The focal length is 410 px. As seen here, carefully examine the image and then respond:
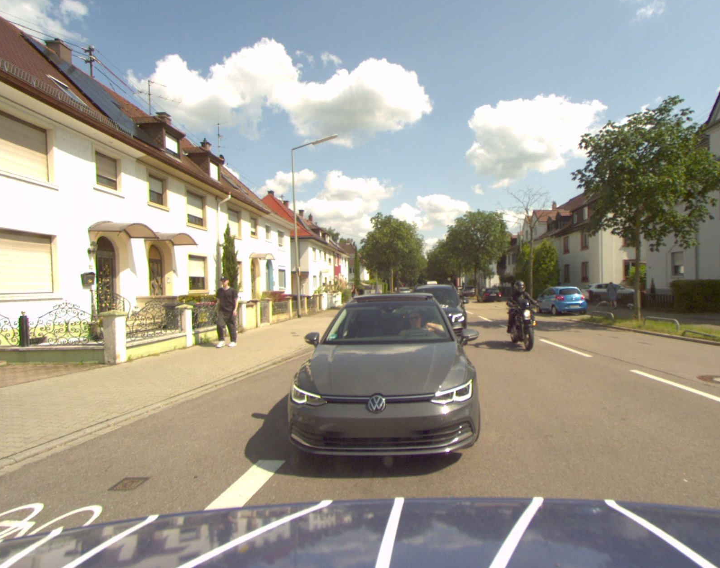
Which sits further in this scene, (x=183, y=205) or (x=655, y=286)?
(x=655, y=286)

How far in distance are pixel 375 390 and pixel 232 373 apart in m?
5.51

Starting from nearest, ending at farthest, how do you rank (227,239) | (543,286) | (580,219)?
(227,239) < (543,286) < (580,219)

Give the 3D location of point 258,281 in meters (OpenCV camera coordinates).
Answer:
(-6.29, -0.11, 26.84)

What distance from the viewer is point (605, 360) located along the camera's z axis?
27.0 ft

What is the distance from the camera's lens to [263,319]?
16286mm

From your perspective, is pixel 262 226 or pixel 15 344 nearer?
pixel 15 344

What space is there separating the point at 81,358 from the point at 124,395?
7.46 feet

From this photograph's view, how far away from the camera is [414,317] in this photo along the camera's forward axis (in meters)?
4.94

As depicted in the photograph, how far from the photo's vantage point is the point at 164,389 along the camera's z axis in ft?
23.7

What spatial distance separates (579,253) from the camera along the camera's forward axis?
1501 inches

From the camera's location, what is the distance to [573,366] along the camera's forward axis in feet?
25.5

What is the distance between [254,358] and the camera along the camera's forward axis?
9.74m

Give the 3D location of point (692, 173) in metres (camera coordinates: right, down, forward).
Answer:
(11.30, -3.77, 12.89)

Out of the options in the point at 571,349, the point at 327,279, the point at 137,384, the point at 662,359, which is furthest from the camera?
the point at 327,279

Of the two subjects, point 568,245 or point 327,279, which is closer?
point 568,245

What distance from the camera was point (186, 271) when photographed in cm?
1834

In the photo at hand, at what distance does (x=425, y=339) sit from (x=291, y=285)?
29012 mm

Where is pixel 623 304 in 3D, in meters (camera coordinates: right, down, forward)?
(15.57, 1.21, 22.67)

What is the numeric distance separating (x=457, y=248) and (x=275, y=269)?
25729 millimetres

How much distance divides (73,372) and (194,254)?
36.9ft

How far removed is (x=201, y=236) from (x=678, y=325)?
20050mm

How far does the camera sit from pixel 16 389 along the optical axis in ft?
23.6
